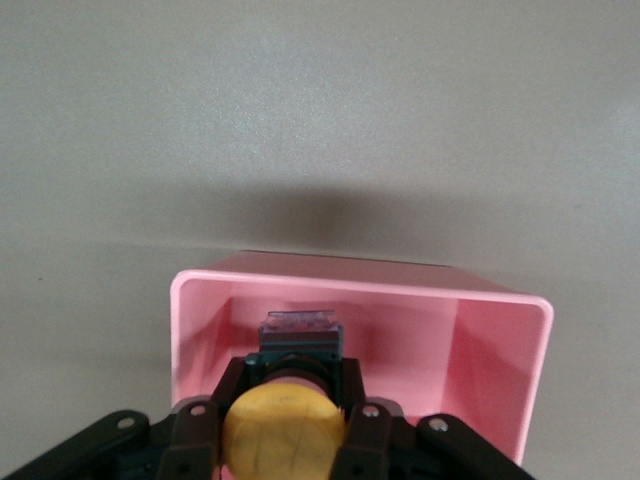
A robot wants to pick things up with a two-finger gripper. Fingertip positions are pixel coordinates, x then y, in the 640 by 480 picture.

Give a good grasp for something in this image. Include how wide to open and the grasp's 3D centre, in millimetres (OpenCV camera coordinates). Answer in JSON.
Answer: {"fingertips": [[356, 295], [363, 240]], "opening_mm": 26, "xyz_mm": [17, 12, 177]}

